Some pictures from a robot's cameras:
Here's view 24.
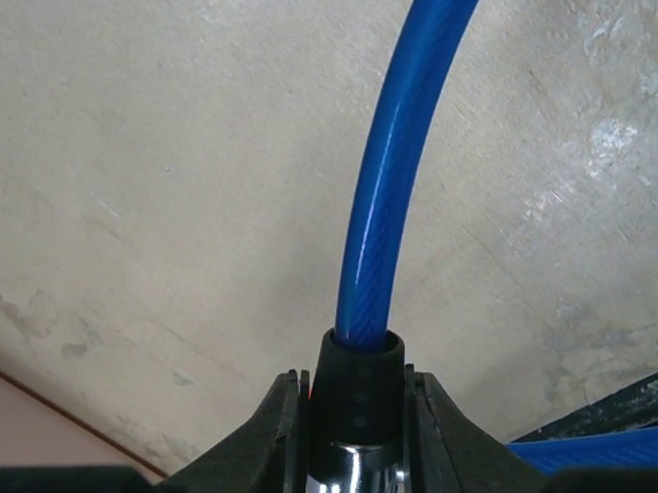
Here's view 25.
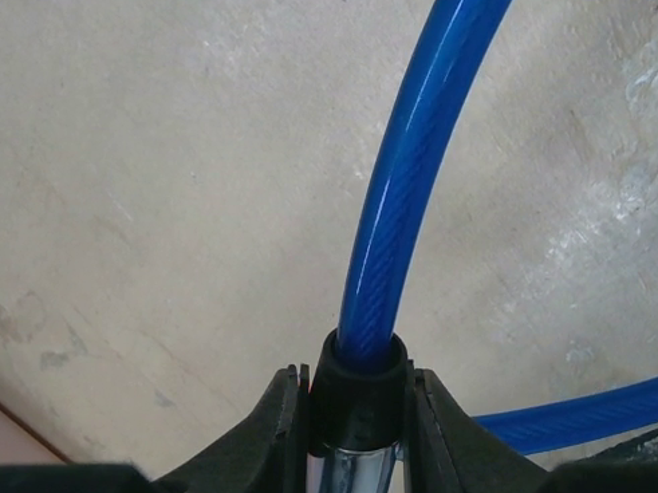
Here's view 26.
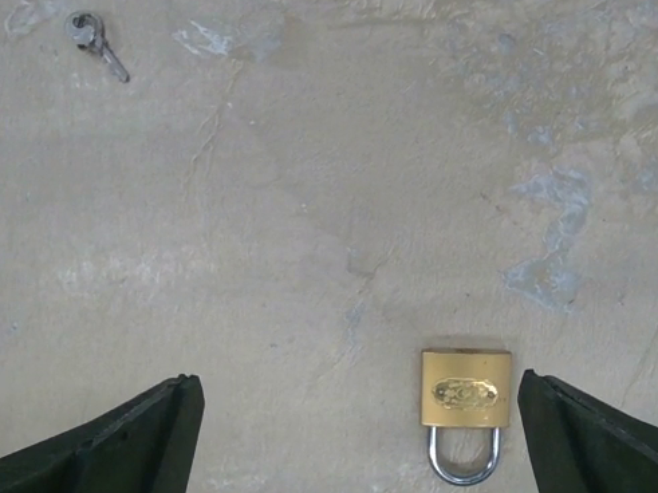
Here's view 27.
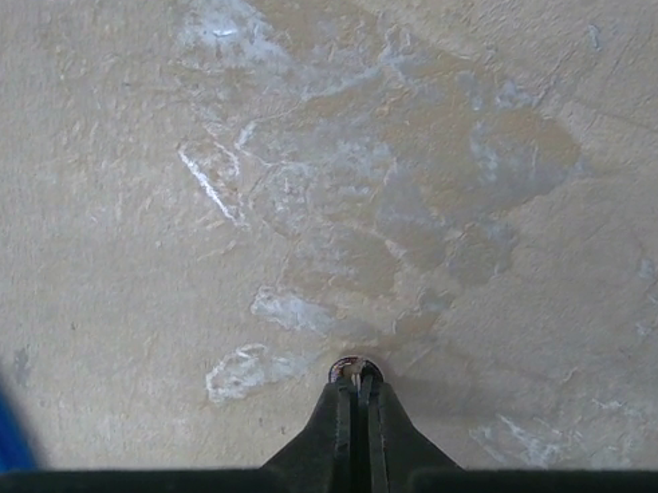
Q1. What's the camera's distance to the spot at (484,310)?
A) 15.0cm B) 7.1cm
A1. A)

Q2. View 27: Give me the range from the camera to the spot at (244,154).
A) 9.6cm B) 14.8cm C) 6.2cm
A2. B)

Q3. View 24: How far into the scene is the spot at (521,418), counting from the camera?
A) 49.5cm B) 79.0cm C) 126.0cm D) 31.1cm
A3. D)

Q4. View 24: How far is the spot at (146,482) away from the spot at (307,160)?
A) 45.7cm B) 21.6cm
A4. B)

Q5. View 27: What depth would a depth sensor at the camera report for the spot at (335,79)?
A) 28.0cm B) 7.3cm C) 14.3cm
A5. C)

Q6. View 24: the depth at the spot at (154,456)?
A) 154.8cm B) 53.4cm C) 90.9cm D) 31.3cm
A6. B)

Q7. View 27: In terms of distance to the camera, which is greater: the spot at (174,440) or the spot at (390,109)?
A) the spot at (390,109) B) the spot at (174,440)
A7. B)

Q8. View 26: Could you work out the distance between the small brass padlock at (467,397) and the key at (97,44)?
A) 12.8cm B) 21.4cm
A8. B)

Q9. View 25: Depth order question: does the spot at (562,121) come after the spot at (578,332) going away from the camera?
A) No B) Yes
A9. A)

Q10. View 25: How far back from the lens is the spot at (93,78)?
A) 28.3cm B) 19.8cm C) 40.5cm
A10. A)

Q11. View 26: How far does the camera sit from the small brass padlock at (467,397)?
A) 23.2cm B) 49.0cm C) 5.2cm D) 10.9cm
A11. A)

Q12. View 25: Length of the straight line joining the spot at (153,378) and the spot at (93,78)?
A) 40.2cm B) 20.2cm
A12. B)

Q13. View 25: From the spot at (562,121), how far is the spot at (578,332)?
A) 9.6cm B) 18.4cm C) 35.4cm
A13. A)

